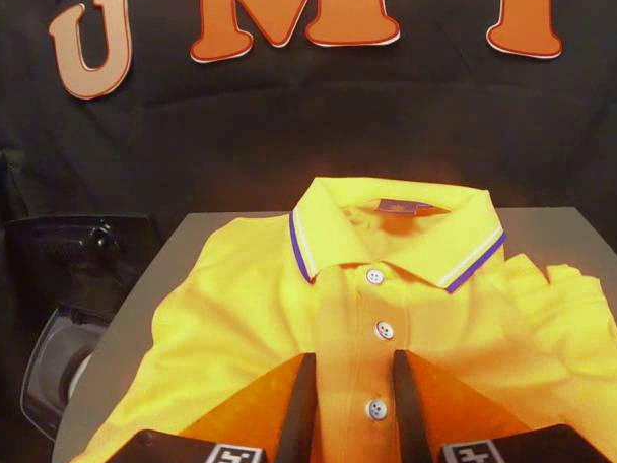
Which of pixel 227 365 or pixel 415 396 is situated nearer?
pixel 415 396

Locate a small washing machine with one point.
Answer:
(58, 367)

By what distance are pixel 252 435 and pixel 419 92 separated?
607mm

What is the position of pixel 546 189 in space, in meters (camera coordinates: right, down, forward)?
(0.524, -0.111, 0.598)

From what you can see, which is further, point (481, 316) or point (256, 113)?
point (256, 113)

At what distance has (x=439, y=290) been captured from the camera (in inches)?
7.34

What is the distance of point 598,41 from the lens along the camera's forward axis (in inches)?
13.75

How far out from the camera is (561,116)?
1.595 ft

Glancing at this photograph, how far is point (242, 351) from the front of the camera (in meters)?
0.16

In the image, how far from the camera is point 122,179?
76.2 centimetres

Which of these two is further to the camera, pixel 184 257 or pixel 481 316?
pixel 184 257

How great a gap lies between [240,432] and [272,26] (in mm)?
621

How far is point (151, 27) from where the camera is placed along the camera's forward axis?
48.8cm

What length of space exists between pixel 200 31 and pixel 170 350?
24.27 inches

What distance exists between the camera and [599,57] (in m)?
0.37

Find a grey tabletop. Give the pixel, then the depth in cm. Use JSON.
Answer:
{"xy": [570, 245], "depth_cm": 22.9}

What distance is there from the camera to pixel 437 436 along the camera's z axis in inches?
2.88

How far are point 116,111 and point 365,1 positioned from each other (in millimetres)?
590

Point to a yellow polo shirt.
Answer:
(266, 311)

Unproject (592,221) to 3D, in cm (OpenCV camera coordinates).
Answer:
(71.9, -3.0, 62.4)
